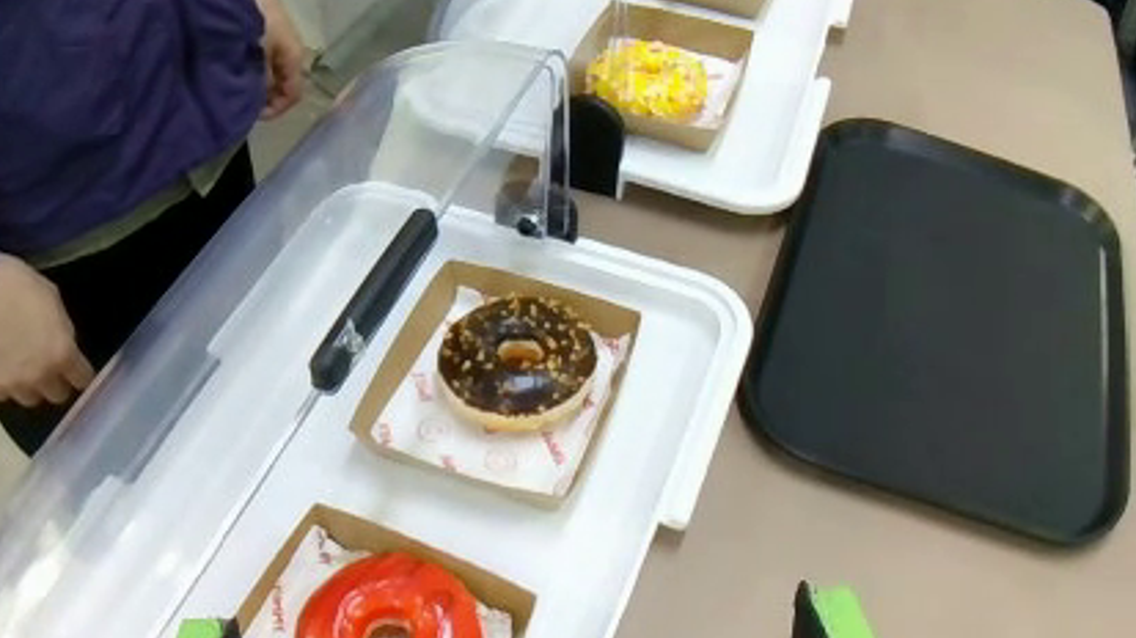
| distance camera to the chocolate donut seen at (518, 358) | 583mm |
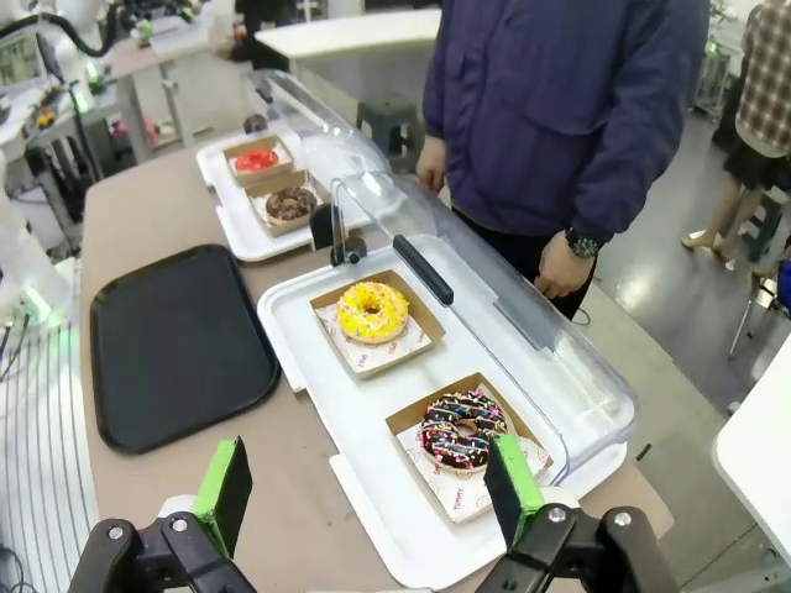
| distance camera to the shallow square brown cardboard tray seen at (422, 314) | 591mm |
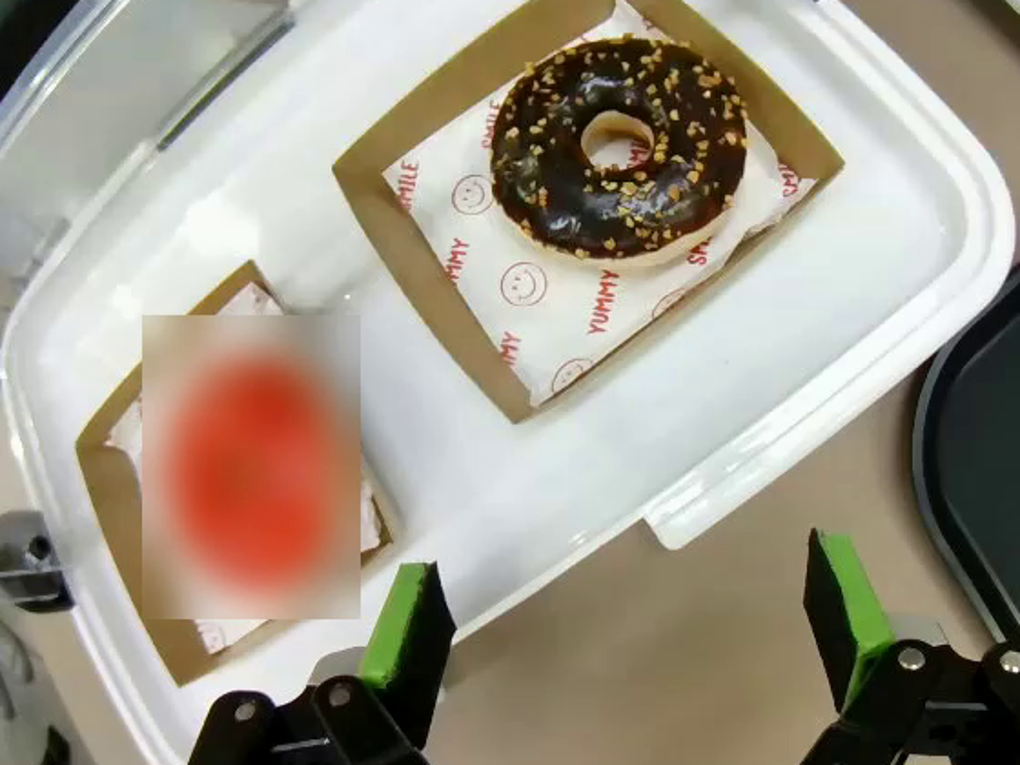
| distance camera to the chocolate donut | 215mm |
